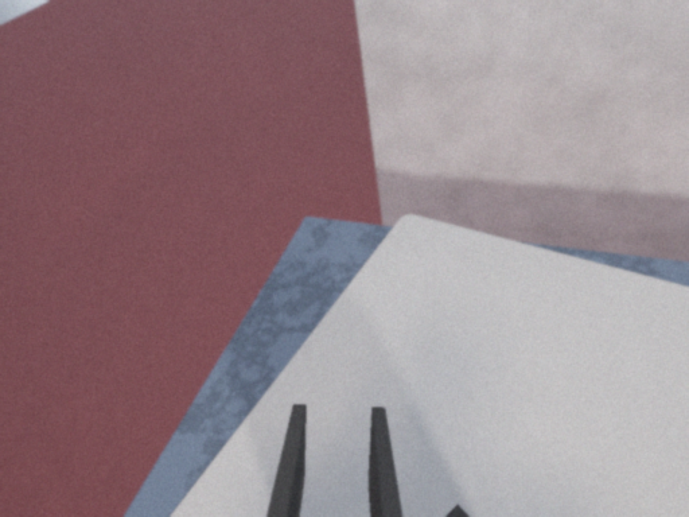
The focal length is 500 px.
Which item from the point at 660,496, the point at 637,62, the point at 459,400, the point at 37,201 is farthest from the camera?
the point at 37,201

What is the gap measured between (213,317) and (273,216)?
467 mm

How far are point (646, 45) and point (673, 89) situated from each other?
2.12 inches

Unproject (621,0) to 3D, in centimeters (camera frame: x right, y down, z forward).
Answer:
(24.6, -22.9, 44.3)

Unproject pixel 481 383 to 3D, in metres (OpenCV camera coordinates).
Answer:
(0.085, 0.077, 0.309)

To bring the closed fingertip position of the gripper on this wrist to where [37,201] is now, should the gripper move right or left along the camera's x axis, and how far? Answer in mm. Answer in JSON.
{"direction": "left", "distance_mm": 1293}

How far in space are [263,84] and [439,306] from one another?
2487 mm

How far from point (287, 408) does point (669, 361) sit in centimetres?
23.5

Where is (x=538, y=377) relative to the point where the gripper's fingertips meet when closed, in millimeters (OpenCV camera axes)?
(121, 26, 179)

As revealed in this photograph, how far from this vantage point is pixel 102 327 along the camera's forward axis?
1509 mm

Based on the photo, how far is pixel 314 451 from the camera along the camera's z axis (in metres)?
0.293

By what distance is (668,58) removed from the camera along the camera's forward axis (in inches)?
18.20

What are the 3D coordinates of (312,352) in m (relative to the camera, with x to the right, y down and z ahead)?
(-0.022, 0.065, 0.345)

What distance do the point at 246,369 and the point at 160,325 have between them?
1.241 m

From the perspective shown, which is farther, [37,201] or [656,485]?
[37,201]

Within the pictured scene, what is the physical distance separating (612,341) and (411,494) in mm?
161

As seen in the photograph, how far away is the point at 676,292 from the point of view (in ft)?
1.099

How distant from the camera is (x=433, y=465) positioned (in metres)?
0.277

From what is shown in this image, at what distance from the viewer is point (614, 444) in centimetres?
27.1

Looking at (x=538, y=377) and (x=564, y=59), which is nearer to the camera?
(x=538, y=377)

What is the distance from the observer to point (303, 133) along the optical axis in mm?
2168

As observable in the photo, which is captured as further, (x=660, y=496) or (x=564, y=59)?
(x=564, y=59)

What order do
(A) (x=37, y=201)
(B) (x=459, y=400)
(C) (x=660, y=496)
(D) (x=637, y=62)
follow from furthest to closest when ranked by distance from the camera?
(A) (x=37, y=201), (D) (x=637, y=62), (B) (x=459, y=400), (C) (x=660, y=496)

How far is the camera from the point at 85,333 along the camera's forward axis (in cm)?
150.4

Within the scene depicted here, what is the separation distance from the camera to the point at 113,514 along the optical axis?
3.592 ft

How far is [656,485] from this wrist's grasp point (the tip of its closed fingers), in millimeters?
216

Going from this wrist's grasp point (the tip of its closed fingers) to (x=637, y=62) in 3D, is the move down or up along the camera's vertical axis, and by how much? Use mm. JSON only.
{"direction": "up", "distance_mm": 233}
